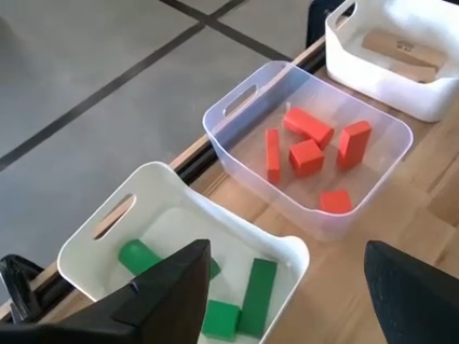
Would the red block near (301, 123) have a smaller row number than the green block near (264, 271) in an image array where row 0 is the top?
=> yes
If you slide a card upward over the picture from the bottom, which of the red block near (301, 123) or the green block near (264, 271) disappears later?
=> the red block
Is more or less of the red block near (301, 123) found on the photo's left half than on its right half?
=> less
